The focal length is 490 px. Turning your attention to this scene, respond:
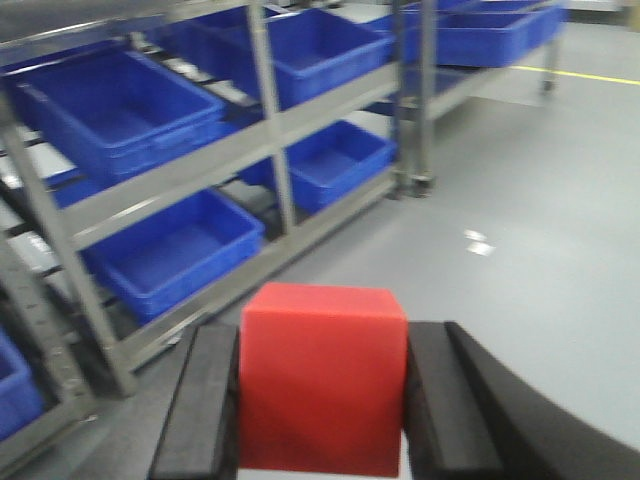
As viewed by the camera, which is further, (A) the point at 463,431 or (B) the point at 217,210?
(B) the point at 217,210

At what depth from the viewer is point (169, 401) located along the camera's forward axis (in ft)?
0.29

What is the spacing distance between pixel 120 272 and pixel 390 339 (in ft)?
4.97

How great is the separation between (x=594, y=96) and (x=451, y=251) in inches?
63.85

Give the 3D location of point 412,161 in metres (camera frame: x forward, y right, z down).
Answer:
(1.934, 0.356, -0.235)

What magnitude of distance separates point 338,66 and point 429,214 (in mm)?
719

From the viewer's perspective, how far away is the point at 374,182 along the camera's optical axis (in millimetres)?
1864

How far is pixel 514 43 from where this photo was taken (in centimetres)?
190.3

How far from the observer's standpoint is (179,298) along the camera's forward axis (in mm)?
1400

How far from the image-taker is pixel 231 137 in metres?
1.33

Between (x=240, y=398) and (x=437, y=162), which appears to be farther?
(x=437, y=162)

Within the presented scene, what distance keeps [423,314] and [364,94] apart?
28.04 inches

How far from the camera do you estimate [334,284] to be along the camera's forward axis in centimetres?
163.1

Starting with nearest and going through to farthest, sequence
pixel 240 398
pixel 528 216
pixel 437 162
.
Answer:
pixel 240 398 → pixel 528 216 → pixel 437 162

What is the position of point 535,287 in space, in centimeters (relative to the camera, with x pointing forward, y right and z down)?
(151.9, 64.7, 19.7)

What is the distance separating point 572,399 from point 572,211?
2.800 feet

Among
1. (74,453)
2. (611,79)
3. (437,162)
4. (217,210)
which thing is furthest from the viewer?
(611,79)

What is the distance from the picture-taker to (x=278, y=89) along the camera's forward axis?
1458 millimetres

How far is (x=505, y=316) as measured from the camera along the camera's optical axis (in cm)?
143.0

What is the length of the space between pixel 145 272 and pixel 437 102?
1.18 m

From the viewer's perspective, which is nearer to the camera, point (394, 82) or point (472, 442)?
point (472, 442)

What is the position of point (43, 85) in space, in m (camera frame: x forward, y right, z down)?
(1.329, -0.726, -0.359)

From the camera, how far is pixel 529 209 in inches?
73.83
